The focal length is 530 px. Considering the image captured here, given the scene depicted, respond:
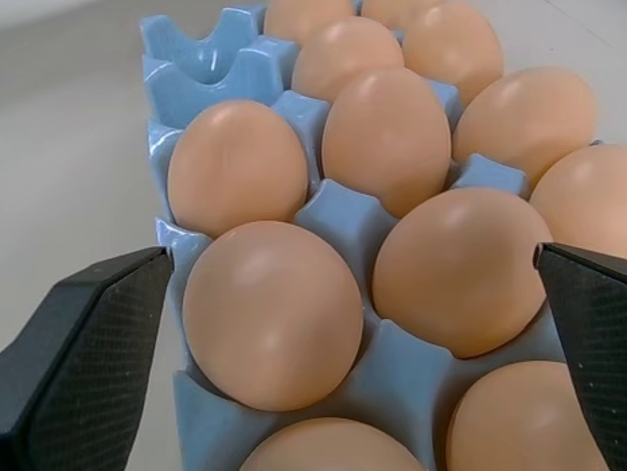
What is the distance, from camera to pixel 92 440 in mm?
69

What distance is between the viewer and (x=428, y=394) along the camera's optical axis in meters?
0.113

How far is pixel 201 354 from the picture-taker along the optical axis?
116 millimetres

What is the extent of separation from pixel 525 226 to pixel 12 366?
0.341 ft

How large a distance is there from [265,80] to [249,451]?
13.8cm

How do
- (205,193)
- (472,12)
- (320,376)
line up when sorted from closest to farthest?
(320,376) < (205,193) < (472,12)

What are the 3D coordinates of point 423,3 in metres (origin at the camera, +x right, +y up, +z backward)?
(0.047, 0.100, -0.224)

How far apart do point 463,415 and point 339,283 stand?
3.7cm

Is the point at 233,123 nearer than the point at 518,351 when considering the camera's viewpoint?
No

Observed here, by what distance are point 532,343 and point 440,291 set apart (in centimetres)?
2.5

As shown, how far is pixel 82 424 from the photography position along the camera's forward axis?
6.7 cm

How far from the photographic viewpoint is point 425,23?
0.200 metres

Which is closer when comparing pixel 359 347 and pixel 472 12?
pixel 359 347

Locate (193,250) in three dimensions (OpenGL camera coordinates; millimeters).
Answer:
(-31, -4, -137)

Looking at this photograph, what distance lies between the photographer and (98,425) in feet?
0.235

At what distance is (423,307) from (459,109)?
9.1 cm

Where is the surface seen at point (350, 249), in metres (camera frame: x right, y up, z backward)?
(0.010, -0.004, -0.139)

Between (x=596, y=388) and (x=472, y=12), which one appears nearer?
(x=596, y=388)

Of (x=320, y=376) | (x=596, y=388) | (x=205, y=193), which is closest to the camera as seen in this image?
(x=596, y=388)

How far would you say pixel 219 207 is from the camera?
0.464ft

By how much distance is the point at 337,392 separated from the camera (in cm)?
11.3

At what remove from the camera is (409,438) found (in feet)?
0.356

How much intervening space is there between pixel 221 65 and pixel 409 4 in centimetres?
8.6
